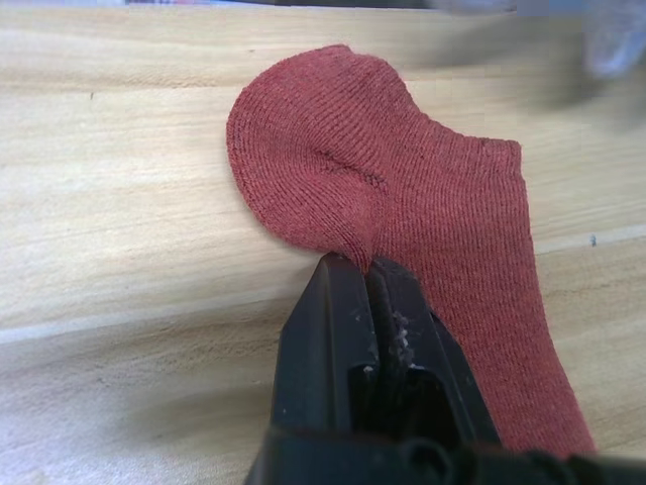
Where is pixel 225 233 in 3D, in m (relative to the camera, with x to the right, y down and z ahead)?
(-0.026, -0.002, 0.111)

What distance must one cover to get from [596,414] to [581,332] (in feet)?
0.078

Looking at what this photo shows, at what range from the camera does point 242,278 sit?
0.354ft

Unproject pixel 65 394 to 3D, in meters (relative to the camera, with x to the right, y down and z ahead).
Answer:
(-0.060, 0.036, 0.093)

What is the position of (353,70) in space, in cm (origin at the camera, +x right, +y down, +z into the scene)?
(1.0, -4.9, 11.3)

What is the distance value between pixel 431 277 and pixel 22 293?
0.105 metres

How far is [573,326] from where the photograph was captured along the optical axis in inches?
4.87

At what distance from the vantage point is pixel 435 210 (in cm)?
11.4

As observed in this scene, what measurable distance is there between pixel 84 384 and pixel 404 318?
0.257ft

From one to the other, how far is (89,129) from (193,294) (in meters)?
0.059

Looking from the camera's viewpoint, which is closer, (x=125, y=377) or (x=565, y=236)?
(x=125, y=377)

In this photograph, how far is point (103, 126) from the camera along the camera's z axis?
0.385ft

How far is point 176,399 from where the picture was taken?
0.318 feet

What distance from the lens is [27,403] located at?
9.2 cm

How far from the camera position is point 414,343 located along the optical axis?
66 millimetres

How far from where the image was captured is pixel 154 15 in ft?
0.437

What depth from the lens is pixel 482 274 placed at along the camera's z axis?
0.108 meters

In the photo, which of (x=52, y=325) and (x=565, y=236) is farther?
(x=565, y=236)

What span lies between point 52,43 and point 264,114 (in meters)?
0.077

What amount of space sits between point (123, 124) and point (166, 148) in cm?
1.5
